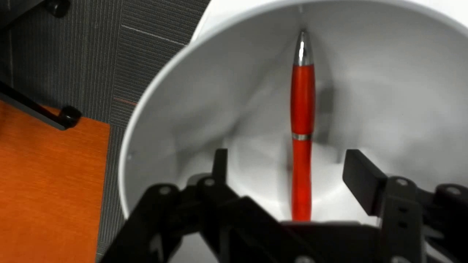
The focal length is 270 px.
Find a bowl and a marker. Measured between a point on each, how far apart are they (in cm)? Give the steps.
Bowl: pixel (395, 110), depth ≈ 15.1 cm
Marker: pixel (303, 102), depth ≈ 14.2 cm
Gap in the image plane ≈ 5.4 cm
Depth gap = 15.1 - 14.2 = 0.9 cm
Distance = √(gap in the image plane² + depth gap²) = √(5.4² + 0.9²) = 5.5 cm
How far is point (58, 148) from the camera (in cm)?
101.7
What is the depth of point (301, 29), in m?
0.121
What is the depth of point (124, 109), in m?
0.932
